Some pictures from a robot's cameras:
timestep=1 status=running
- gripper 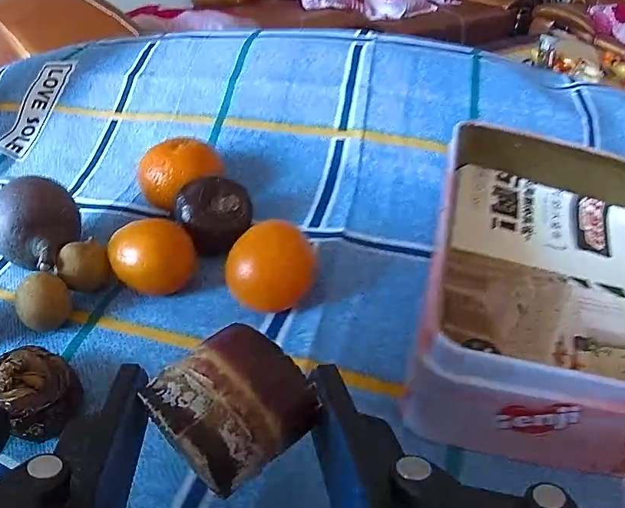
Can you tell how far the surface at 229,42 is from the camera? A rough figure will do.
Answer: 12 inches
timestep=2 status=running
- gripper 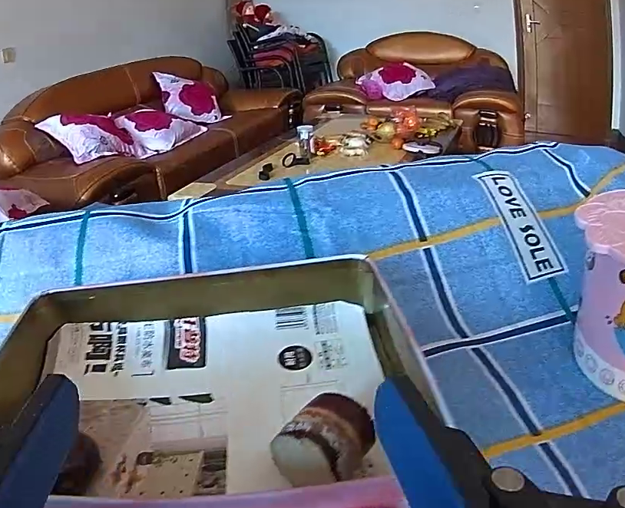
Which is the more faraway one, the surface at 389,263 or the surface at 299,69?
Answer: the surface at 299,69
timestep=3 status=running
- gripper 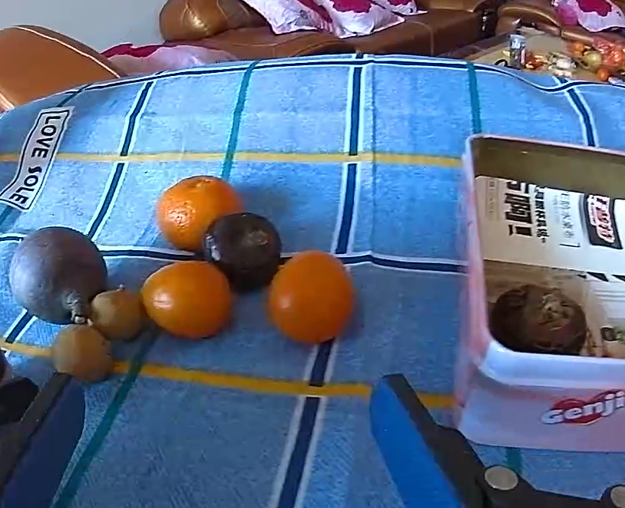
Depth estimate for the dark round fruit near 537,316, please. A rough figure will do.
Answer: 7 inches
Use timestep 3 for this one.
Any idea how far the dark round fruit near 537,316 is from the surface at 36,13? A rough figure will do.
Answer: 93 inches
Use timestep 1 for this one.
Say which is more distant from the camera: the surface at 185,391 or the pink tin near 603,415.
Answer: the pink tin near 603,415
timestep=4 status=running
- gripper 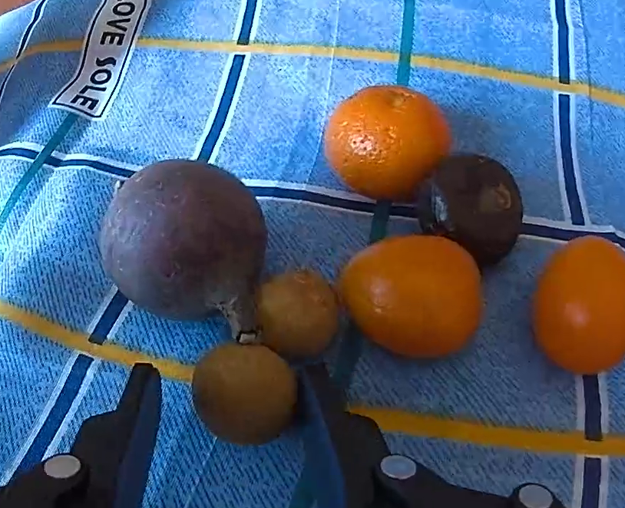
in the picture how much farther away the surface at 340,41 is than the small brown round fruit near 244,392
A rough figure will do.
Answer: 4 inches
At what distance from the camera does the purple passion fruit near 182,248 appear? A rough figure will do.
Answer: 5 inches
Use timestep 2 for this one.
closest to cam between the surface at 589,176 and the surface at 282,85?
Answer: the surface at 589,176
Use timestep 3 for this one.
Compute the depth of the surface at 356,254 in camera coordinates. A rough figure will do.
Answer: 10 inches
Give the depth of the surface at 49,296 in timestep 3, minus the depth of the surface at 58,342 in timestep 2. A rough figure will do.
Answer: -3 inches
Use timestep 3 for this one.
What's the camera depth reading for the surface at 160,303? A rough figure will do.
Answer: 8 inches
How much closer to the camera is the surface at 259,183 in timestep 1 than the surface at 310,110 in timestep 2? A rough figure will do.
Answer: 119 inches
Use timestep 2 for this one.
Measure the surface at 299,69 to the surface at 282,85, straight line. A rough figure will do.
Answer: 8 inches
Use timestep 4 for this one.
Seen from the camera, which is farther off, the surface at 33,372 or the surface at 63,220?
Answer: the surface at 63,220
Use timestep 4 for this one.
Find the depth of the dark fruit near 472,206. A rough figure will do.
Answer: 6 inches
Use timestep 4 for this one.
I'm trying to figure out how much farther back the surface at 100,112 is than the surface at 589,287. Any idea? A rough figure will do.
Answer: 4 inches
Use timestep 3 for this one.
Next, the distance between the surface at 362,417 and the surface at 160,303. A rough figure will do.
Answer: 4 inches
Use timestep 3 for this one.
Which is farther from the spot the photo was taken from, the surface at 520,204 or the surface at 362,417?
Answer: the surface at 520,204
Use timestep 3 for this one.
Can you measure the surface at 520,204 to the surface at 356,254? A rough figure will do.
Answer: 4 inches
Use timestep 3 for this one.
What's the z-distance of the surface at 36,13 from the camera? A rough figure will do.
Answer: 68 inches
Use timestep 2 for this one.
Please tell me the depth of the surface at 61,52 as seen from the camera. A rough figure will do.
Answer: 98 inches
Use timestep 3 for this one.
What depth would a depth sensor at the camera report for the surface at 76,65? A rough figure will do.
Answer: 37 inches
